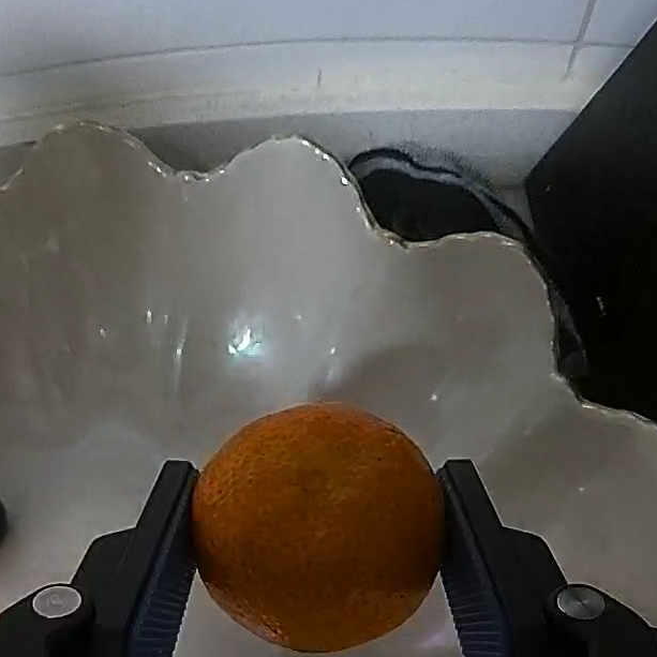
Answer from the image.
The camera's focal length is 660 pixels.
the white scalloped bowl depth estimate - 19 centimetres.
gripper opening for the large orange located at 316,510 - 4 centimetres.
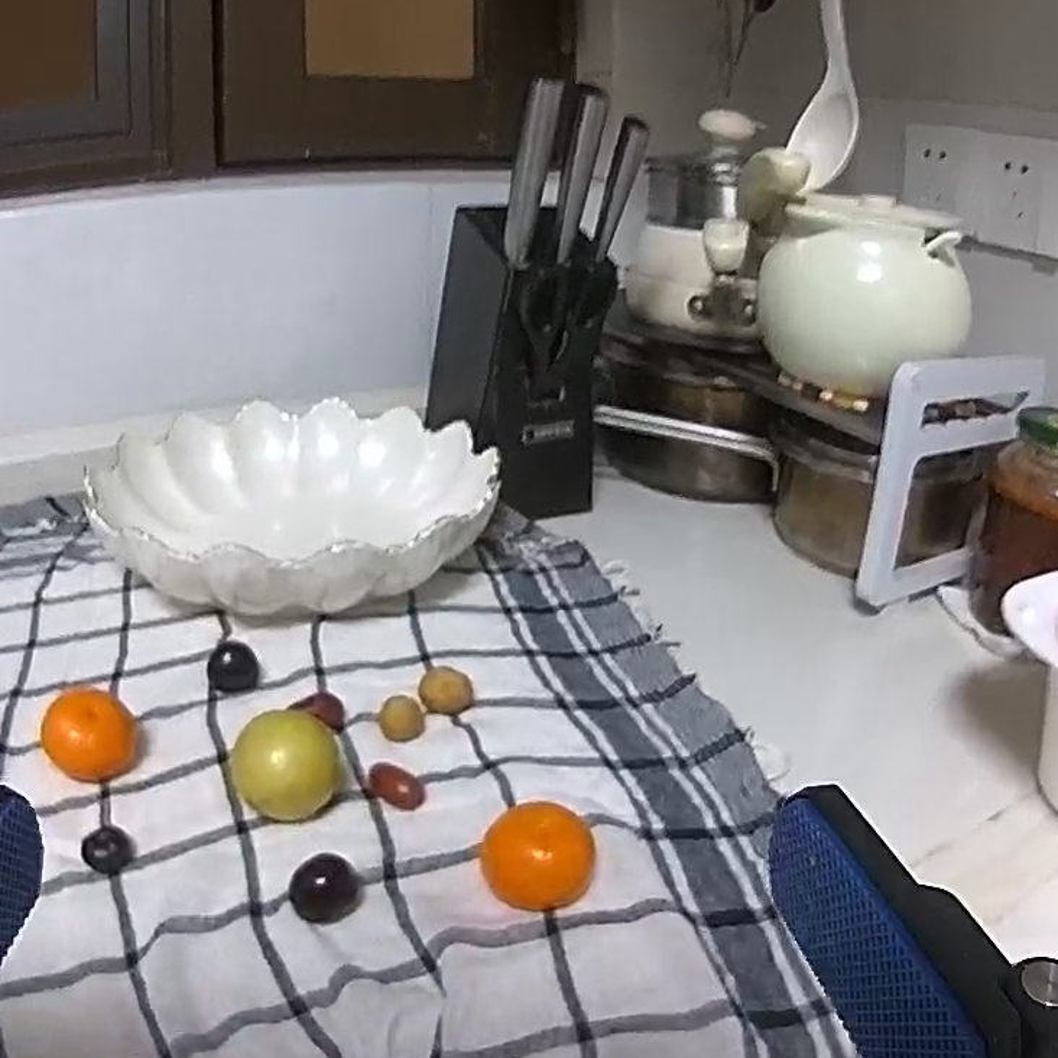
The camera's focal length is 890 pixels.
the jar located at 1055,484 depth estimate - 44 centimetres.
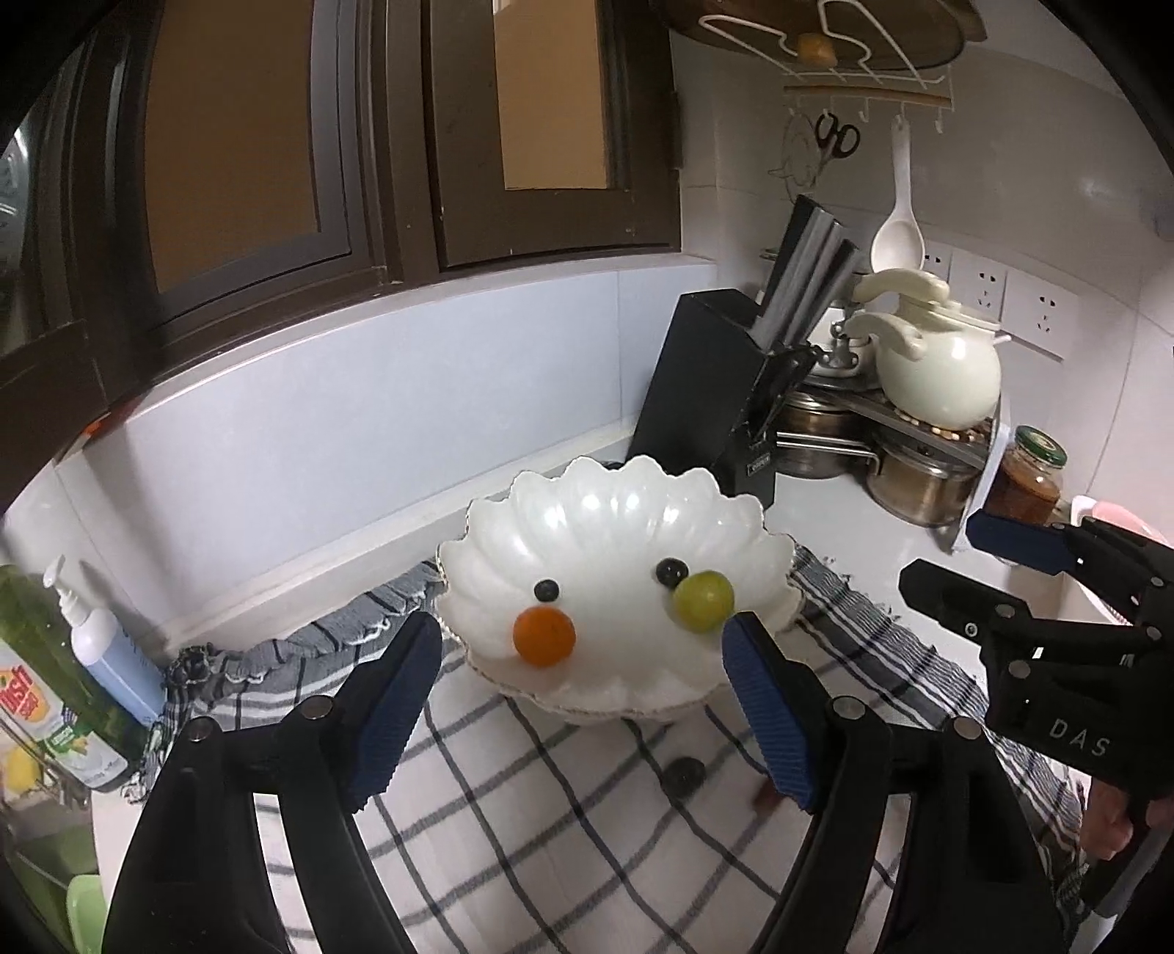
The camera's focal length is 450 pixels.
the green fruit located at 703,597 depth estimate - 32 centimetres.
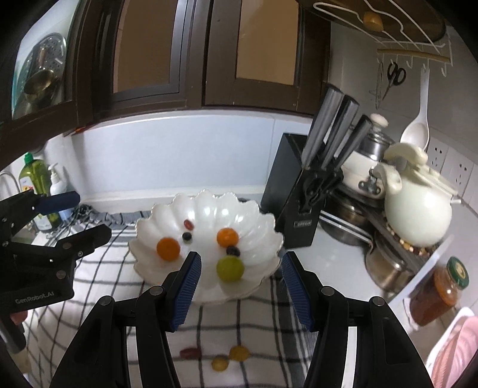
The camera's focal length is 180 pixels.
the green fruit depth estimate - 29 centimetres.
